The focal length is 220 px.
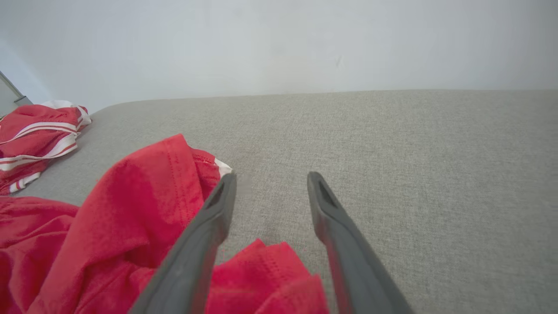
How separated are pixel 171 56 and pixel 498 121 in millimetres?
659

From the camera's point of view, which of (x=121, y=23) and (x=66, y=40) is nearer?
(x=121, y=23)

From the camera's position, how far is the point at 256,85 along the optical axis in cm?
53.1

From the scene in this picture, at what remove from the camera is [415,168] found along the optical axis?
0.179 metres

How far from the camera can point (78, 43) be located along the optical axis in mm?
599

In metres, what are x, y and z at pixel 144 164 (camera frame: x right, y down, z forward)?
(-0.099, -0.007, 0.152)

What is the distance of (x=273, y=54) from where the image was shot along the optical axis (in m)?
0.470

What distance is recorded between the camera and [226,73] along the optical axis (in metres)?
0.534

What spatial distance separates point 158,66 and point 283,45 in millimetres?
367

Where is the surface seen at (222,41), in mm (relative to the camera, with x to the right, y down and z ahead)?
(-135, -305, 483)

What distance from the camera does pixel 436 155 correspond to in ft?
0.608

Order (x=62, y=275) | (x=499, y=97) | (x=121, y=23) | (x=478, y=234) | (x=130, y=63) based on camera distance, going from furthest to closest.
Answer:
(x=130, y=63)
(x=121, y=23)
(x=499, y=97)
(x=478, y=234)
(x=62, y=275)

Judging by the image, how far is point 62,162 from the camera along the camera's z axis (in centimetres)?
30.6

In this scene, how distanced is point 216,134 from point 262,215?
14.7 cm

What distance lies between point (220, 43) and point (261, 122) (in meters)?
0.332

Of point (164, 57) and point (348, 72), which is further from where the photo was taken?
point (164, 57)

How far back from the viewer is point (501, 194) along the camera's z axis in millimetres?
149

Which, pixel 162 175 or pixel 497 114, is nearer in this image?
pixel 162 175

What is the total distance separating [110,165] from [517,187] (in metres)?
0.408

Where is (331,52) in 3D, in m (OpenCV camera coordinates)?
(0.103, -0.249, 0.434)

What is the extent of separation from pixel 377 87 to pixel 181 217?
45.9 centimetres

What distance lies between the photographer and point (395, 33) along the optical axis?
381 mm

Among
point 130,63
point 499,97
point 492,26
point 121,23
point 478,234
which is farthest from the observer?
point 130,63
